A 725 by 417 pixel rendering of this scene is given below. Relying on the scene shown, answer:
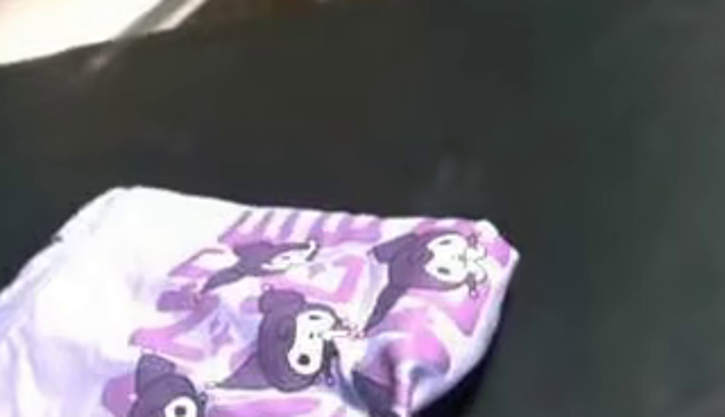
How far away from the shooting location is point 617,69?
382 millimetres

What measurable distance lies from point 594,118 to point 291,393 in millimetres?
203

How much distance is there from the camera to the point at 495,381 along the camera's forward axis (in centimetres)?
25.7

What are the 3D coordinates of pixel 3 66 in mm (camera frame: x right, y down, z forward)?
(-422, -165, 886)

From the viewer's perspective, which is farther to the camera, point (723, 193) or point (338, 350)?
point (723, 193)

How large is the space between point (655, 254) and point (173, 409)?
0.183 meters

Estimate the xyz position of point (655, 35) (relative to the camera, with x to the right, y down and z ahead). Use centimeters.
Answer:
(15.3, -9.0, 39.2)

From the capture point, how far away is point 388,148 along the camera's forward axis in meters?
0.407

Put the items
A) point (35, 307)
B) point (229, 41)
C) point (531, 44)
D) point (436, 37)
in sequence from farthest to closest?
point (229, 41)
point (436, 37)
point (531, 44)
point (35, 307)

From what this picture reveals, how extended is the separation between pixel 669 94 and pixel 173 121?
350 millimetres

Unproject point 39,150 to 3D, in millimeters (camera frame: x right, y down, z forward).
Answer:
(-266, -47, 619)

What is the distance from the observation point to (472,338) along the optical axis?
24.6cm

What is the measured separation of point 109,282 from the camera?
32.8 cm

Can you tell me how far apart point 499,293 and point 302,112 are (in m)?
0.255

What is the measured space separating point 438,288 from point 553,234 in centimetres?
6.9

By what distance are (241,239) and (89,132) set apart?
1.080ft

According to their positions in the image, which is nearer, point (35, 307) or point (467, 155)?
point (35, 307)

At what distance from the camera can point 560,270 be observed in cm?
28.7

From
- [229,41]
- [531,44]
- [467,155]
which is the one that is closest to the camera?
[467,155]

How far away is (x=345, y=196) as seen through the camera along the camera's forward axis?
38.6 cm

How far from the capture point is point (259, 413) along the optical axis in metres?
0.250

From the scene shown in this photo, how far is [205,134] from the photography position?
0.516 m

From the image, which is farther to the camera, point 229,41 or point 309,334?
point 229,41
